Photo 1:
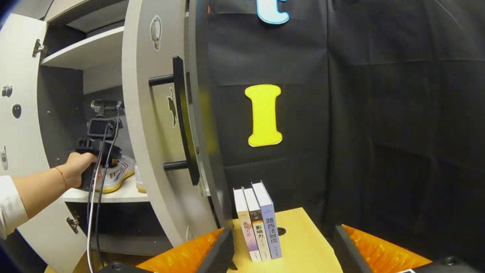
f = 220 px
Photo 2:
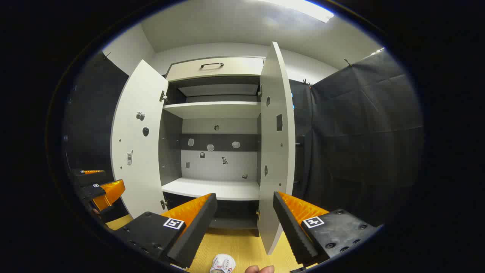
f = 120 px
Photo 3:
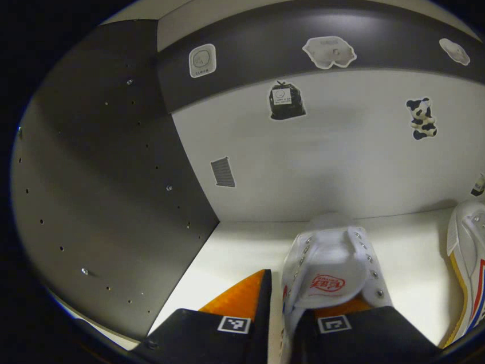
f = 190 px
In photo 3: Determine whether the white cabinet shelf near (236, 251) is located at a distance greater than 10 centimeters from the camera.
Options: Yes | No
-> Yes
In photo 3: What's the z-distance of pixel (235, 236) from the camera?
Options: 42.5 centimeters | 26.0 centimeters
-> 26.0 centimeters
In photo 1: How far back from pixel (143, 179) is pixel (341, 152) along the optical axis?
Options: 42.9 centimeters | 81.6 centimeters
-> 81.6 centimeters
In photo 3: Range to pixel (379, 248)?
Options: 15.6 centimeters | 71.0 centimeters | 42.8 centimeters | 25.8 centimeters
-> 15.6 centimeters
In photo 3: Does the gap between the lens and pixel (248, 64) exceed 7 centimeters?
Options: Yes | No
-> Yes
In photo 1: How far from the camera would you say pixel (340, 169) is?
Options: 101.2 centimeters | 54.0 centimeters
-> 101.2 centimeters
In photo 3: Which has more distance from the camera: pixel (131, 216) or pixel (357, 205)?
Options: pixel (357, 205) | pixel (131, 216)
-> pixel (357, 205)
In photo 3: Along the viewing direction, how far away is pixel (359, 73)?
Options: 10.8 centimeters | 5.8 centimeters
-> 10.8 centimeters
